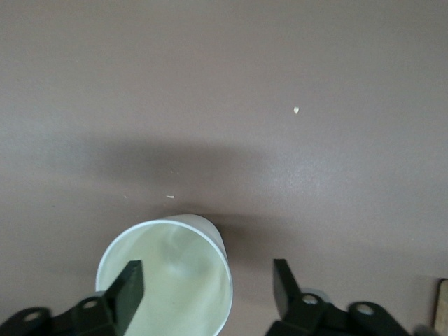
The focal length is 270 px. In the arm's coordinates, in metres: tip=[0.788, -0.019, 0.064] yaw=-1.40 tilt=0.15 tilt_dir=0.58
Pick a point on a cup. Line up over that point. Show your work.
Cup: pixel (179, 248)
Going straight down, the gripper lands at: (216, 242)
Error right in the image ≈ -0.031 m
Error up in the image ≈ -0.005 m
Image right, in the arm's axes = (cos(yaw), sin(yaw)) = (cos(-1.40), sin(-1.40)) = (0.170, -0.985)
Image up, in the arm's axes = (-sin(yaw), cos(yaw)) = (0.985, 0.170)
Move = error right × image right + error up × image up = -0.031 × (0.170, -0.985) + (-0.005) × (0.985, 0.170) = (-0.010, 0.030) m
Target = tip + move = (0.788, -0.019) + (-0.010, 0.030) = (0.778, 0.011) m
Length of the move = √((-0.010)² + 0.030²) = 0.032 m
Lined up to begin with (within 0.02 m)? 0.032 ≥ 0.02, so no
